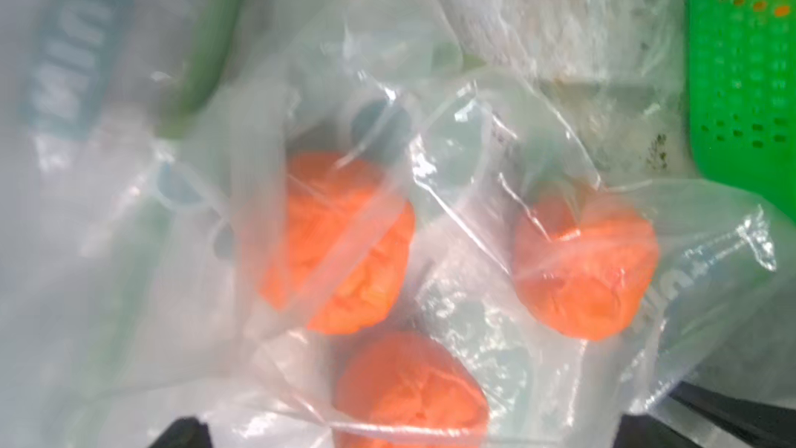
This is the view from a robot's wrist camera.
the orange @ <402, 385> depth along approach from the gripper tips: 8.3cm
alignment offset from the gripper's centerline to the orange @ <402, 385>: Left: 0.4cm; down: 8.9cm
